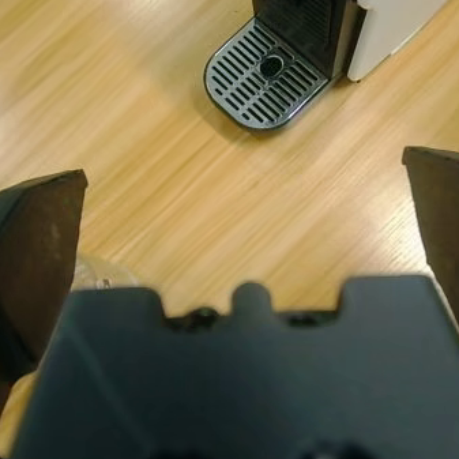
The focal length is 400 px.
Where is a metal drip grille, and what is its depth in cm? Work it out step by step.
Location: (259, 82)
Edges: (222, 47), (296, 112)
Size in pixels = √((296 − 222)² + (112 − 47)²) = 98 px
Physical size ≈ 8.1 cm
Distance from the camera = focal length × physical size / size in pixels = 400 × 8.1 / 98 = 33.1 cm
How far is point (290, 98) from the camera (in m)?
0.312
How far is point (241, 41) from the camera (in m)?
0.325
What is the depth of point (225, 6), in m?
0.365
